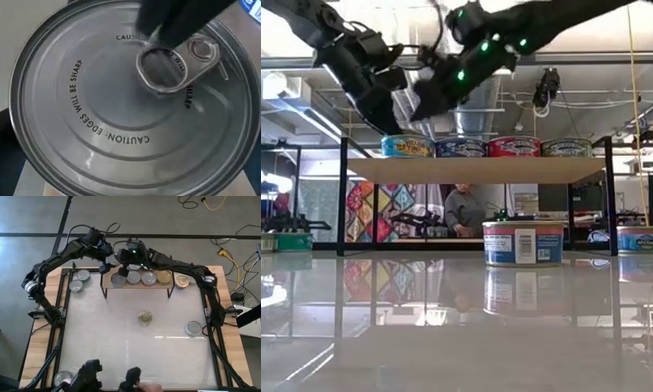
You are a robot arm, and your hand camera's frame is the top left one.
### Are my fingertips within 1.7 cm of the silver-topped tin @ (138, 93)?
no

